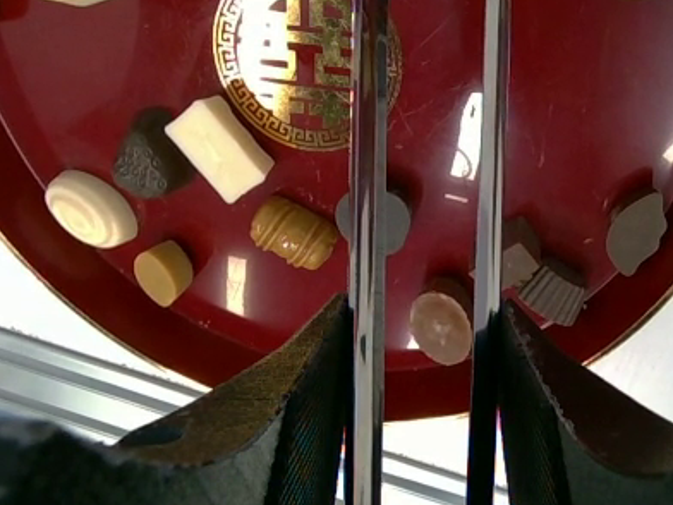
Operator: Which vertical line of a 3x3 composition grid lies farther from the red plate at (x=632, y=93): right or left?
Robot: left
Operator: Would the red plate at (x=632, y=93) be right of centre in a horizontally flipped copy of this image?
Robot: no
